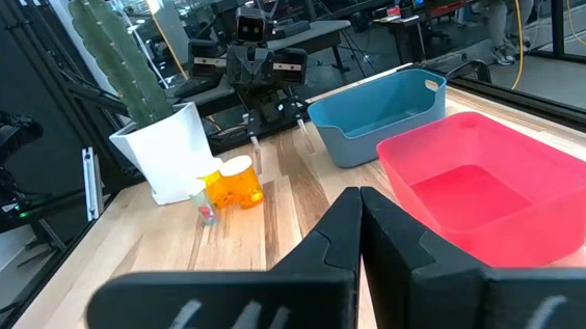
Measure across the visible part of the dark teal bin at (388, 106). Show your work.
Physical size ≈ 18.6 cm
Edge pixels: (323, 138), (444, 92)
Size in the image = √((444 - 323)² + (138 - 92)²) = 129 px
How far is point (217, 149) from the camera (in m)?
0.741
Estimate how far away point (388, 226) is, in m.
0.075
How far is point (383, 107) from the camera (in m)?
0.613
